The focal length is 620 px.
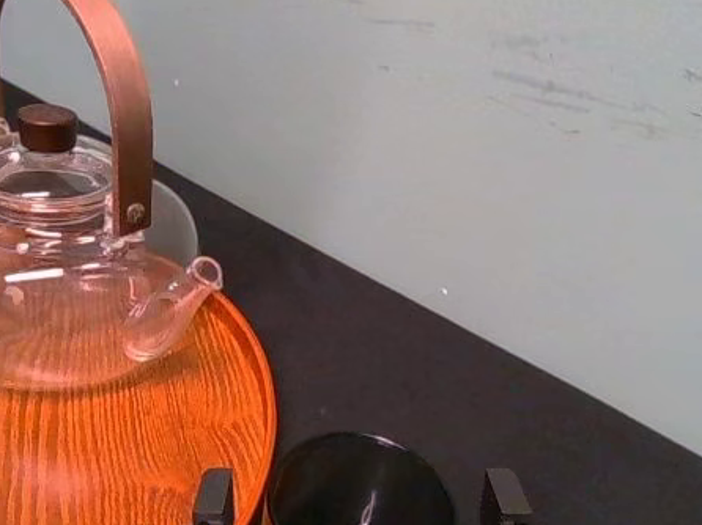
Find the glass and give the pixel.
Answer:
[359, 500]

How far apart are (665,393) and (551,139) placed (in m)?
0.165

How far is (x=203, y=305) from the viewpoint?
0.384 metres

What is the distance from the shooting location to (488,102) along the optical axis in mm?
384

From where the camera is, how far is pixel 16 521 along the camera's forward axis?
0.235 meters

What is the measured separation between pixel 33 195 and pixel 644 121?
0.308 metres

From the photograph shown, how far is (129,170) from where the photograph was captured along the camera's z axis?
0.865 ft

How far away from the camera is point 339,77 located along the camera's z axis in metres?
0.446

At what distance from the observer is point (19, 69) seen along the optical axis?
2.346 ft

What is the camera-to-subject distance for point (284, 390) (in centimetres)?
33.7

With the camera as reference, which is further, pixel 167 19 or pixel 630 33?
pixel 167 19

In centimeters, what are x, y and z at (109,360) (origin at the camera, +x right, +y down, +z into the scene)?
(-11.4, 4.7, 28.7)

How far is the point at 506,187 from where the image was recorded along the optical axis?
1.287 ft

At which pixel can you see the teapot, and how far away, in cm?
[51, 293], 27.2 cm

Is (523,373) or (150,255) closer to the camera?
(150,255)

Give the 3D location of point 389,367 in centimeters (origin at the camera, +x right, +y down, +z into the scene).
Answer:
(2.3, 6.3, 37.2)

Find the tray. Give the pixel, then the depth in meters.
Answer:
[68, 481], 0.256 meters

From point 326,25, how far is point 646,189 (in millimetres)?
237

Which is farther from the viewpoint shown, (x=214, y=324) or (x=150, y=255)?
(x=214, y=324)

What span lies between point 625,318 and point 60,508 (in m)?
0.314
